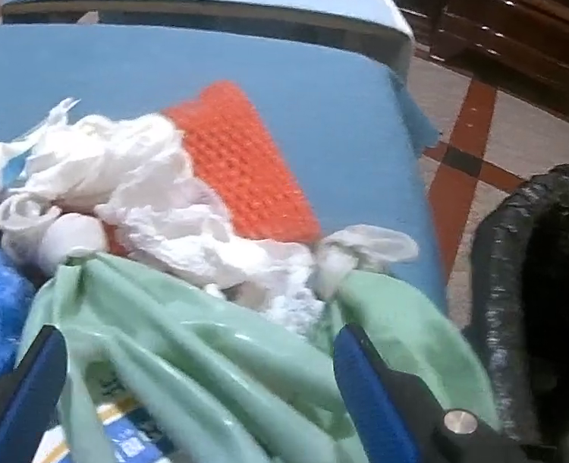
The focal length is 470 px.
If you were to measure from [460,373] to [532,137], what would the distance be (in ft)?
5.277

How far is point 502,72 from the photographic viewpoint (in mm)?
1788

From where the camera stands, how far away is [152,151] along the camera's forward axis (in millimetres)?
198

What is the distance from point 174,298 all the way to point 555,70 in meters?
1.957

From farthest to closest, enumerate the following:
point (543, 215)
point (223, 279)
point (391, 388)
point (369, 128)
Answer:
point (369, 128) > point (543, 215) > point (223, 279) > point (391, 388)

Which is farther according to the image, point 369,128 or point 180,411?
point 369,128

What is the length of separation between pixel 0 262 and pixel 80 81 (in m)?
0.249

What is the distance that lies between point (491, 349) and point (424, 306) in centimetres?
4.1

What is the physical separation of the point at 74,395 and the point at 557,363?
40.9cm

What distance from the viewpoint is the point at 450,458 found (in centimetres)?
7.2

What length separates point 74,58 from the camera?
388 mm

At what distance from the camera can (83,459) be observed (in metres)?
0.112

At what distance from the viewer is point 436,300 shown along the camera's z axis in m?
0.240

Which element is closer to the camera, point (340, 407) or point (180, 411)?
point (180, 411)

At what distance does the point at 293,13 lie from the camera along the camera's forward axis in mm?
550

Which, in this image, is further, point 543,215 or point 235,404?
point 543,215

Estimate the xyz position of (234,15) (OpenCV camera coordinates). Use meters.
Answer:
(-0.057, -0.274, 0.547)

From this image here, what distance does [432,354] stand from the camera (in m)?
0.163

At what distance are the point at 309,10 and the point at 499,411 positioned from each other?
52.4cm

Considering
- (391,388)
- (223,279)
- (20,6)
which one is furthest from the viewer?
(20,6)

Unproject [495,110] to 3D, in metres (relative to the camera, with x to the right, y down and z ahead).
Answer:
(0.803, -0.430, 1.576)

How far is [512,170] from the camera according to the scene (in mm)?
1299

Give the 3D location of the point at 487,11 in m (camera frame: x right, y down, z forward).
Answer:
(0.856, -0.852, 1.609)
